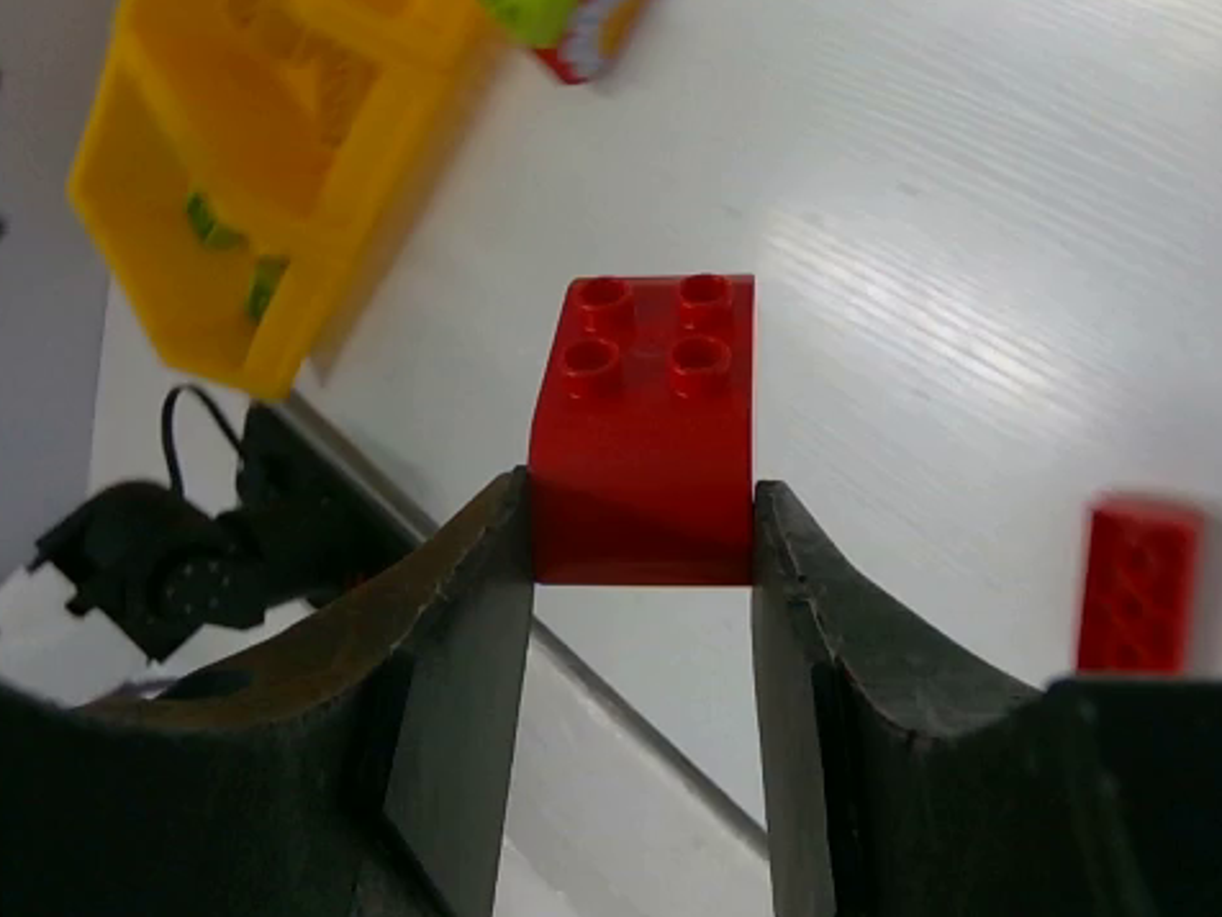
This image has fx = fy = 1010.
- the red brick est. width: 3.1 cm
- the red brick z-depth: 14.2 cm
